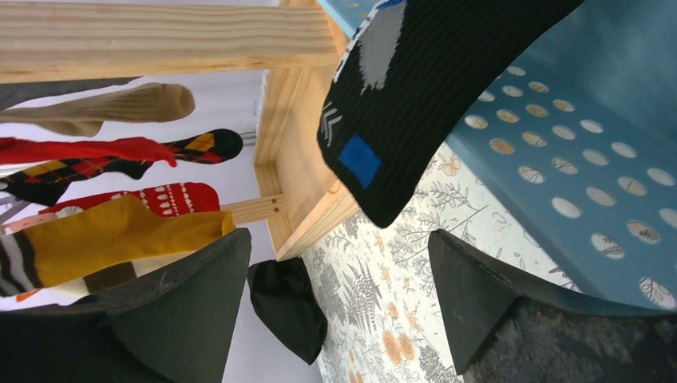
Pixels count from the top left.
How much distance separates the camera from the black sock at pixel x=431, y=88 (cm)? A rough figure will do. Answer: 13 cm, roughly.
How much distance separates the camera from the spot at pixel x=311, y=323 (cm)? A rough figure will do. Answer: 67 cm, roughly.
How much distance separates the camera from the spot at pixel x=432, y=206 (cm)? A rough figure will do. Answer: 28 cm, roughly.
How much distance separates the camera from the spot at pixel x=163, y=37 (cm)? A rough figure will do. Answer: 23 cm, roughly.
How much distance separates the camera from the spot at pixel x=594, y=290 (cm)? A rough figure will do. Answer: 9 cm, roughly.
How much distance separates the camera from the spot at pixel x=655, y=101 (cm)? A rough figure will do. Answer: 13 cm, roughly.
